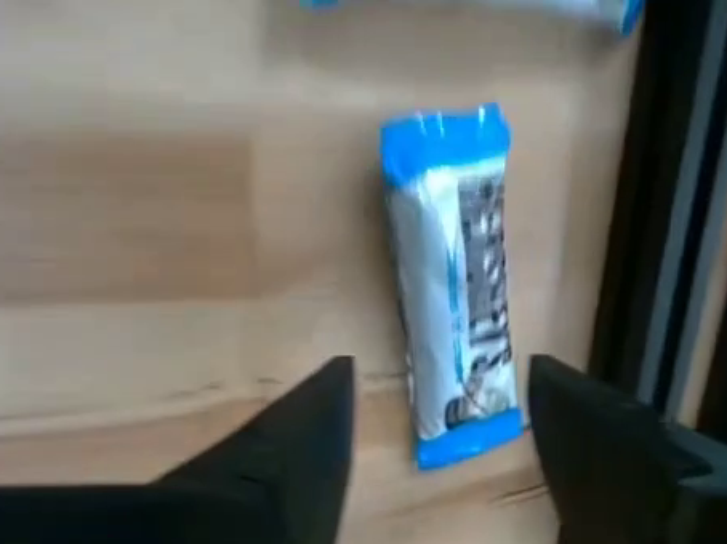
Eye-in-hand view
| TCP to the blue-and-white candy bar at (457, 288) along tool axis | 2 centimeters. |
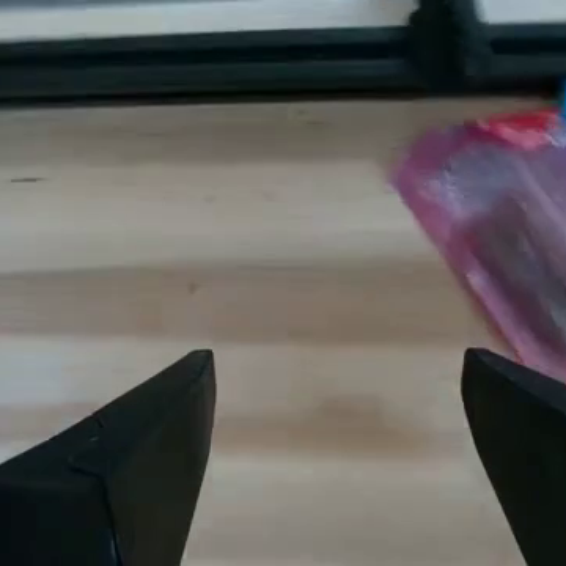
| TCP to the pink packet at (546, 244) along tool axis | 9 centimeters. |
